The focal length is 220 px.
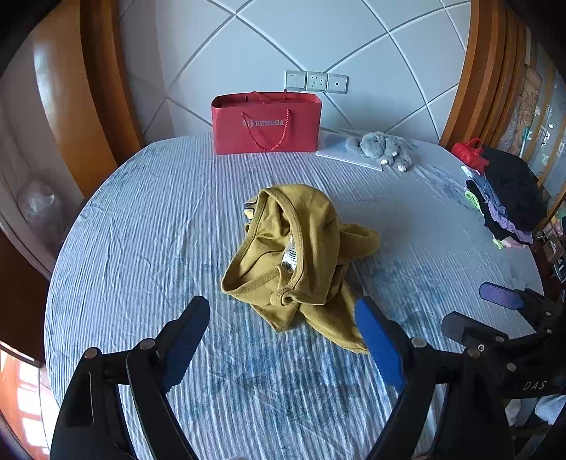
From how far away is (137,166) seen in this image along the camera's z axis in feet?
1.78

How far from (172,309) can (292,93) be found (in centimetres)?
59.3

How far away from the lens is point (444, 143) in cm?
83.3

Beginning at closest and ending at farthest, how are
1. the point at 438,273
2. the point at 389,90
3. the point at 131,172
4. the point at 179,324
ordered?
the point at 179,324 < the point at 438,273 < the point at 131,172 < the point at 389,90

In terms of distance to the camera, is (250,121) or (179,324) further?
(250,121)

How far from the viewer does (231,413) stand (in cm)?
21.3

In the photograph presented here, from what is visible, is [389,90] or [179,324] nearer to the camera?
[179,324]

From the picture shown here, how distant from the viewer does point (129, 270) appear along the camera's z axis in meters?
0.33

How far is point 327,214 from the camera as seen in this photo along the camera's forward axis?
28.5cm

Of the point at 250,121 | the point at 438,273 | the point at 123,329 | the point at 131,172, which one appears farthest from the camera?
the point at 131,172

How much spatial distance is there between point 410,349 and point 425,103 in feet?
3.93

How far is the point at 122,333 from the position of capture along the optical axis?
26.2cm

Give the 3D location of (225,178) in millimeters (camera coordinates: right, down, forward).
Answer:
(-128, -146, 486)

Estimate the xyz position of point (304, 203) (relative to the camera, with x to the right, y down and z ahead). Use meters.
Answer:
(0.032, -0.051, 0.292)

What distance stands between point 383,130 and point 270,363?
1.08 metres

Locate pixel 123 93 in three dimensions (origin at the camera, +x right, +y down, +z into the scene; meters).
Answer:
(-0.575, -0.542, 0.500)

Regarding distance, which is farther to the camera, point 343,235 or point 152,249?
point 152,249

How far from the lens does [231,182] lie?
0.48 meters

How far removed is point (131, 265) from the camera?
13.31 inches

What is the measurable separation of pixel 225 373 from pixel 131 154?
90.2cm

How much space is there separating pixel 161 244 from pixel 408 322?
452mm

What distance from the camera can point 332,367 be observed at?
254 mm

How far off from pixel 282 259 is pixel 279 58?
78.1 cm
